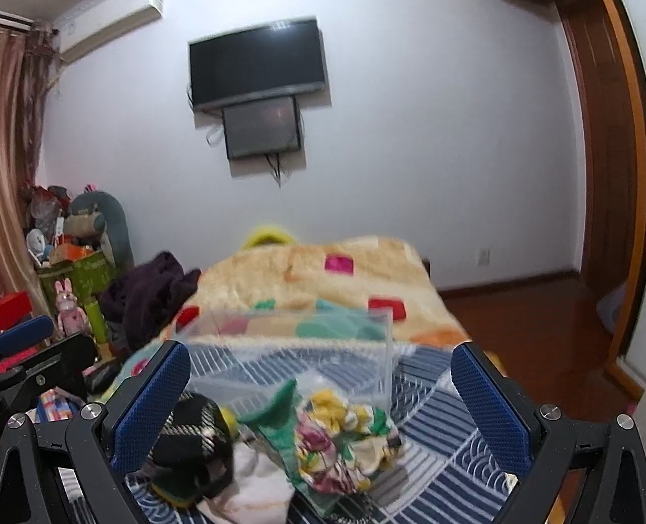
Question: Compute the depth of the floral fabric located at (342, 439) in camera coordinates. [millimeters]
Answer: 199 millimeters.

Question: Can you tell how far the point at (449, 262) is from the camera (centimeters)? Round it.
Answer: 176 centimeters.

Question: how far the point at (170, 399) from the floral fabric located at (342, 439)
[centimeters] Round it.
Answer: 15 centimeters.

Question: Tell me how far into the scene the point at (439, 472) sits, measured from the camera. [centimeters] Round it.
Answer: 21 centimeters.

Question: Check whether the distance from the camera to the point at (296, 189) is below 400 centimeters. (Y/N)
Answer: Y.

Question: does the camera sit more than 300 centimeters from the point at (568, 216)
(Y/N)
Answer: N.

